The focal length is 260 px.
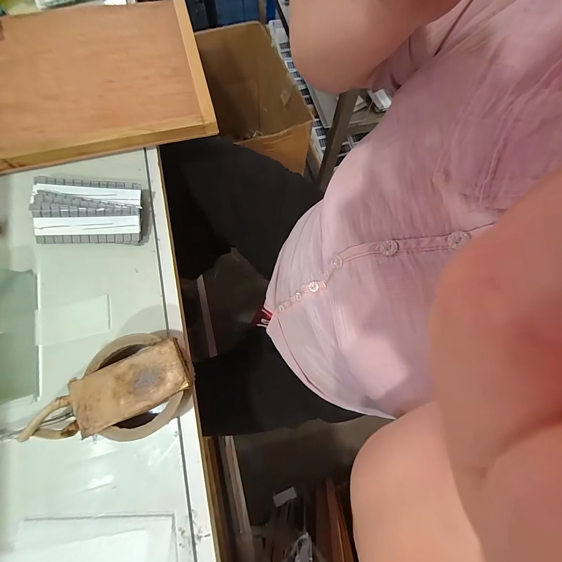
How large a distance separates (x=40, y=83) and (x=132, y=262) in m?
0.346

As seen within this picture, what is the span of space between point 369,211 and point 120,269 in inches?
11.50

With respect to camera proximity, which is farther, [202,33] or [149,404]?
[202,33]

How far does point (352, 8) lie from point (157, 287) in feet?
0.992

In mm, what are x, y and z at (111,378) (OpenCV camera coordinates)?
(-161, 93, 252)

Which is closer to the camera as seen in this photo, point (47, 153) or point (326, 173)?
point (47, 153)

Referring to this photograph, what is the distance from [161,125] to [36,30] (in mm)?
326

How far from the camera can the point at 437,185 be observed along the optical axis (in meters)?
0.181

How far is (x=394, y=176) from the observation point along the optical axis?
0.198 metres

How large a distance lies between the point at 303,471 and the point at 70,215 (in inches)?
41.08

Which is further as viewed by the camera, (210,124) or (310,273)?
(210,124)

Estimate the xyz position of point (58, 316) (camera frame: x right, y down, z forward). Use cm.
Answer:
(-25.5, 4.1, 30.4)

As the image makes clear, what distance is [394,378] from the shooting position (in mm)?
202

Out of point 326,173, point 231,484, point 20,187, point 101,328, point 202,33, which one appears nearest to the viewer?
point 101,328

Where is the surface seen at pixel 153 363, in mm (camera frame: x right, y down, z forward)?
(-123, 80, 256)

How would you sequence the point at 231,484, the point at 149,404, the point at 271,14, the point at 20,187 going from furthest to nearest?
the point at 271,14, the point at 231,484, the point at 20,187, the point at 149,404

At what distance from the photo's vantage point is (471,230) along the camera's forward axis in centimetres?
17.6

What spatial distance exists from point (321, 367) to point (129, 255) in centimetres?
28.9

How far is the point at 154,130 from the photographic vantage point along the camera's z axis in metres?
0.359

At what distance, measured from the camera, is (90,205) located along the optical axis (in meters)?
0.326

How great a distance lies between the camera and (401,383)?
0.197 m

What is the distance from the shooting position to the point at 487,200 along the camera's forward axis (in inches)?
6.50

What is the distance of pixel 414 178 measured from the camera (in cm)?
19.0
